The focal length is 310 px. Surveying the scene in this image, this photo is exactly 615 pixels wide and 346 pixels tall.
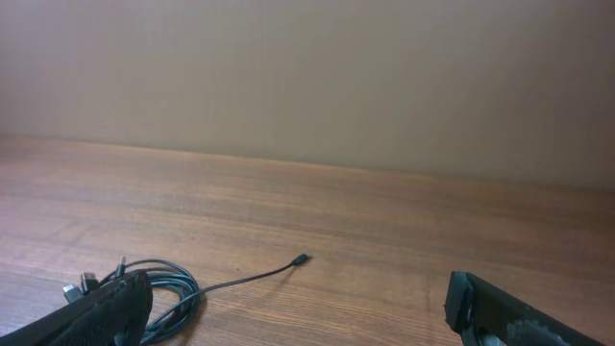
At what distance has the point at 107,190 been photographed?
20.82 inches

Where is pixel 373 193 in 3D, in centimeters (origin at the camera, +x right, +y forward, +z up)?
(11.8, 53.7, -3.7)

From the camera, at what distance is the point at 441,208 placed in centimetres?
49.9

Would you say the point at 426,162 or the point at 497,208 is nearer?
the point at 497,208

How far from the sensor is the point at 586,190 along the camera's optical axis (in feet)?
1.856

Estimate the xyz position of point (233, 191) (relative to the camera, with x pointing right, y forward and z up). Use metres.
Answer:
(-0.122, 0.533, -0.033)

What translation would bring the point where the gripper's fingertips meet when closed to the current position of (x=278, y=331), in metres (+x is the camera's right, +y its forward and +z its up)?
(-0.025, 0.196, -0.114)

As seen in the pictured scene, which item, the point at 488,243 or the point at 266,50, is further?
the point at 266,50

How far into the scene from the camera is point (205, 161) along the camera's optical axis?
2.124ft

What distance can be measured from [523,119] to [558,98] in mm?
60

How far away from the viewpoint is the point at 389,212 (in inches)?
19.03

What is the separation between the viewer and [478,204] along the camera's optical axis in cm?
51.5

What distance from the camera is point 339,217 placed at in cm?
46.9

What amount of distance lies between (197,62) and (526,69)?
0.597 m

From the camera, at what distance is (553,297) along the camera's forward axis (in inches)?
13.17

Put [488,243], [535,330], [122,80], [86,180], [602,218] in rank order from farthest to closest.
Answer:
[122,80] → [86,180] → [602,218] → [488,243] → [535,330]

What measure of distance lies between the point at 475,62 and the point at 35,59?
900 mm

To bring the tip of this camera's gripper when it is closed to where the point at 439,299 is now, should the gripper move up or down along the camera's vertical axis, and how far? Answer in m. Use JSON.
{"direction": "down", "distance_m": 0.101}

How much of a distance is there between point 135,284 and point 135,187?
1.691ft

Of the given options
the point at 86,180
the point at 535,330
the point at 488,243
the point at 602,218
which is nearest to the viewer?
the point at 535,330

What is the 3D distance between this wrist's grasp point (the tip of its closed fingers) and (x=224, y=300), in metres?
0.262

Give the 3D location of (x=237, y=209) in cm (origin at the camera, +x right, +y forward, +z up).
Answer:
(-10.3, 48.2, -5.7)

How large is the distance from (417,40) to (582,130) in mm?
335

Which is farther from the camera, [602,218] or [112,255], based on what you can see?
[602,218]

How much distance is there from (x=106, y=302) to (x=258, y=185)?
1.594ft

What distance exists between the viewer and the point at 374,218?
1.536 ft

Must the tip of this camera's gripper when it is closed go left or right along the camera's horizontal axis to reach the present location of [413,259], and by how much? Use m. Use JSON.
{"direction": "right", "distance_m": 0.136}
